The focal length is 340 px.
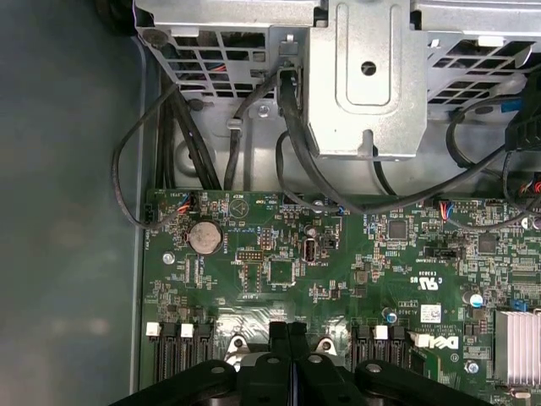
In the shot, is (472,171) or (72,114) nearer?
(72,114)

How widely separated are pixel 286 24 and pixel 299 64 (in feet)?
0.069

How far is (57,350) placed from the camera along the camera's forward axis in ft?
0.439

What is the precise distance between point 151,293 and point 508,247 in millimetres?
231

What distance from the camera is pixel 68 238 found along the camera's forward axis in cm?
13.9

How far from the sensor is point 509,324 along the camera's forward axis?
20.3 centimetres

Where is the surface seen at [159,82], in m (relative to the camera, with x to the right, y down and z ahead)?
(-0.072, -0.082, 0.221)

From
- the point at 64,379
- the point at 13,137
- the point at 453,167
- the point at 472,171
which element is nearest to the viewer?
the point at 13,137

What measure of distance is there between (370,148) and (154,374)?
0.184 metres

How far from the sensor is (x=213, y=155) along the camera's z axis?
0.233 metres

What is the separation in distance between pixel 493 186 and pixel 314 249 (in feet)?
0.447

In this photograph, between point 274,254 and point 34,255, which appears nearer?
point 34,255

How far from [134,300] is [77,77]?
13.1 centimetres

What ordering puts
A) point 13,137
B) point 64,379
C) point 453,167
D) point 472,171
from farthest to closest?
point 453,167, point 472,171, point 64,379, point 13,137

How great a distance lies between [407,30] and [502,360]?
202 millimetres

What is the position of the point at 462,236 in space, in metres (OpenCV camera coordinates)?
(0.125, 0.019, 0.214)

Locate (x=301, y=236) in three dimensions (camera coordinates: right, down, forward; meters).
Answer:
(0.021, 0.019, 0.214)

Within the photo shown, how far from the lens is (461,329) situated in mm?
212

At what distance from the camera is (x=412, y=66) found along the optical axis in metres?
0.135

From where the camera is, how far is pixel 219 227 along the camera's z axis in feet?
0.696

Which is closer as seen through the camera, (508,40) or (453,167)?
(508,40)

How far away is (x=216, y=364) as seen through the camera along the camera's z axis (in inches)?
4.22

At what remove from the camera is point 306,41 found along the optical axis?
0.141 metres
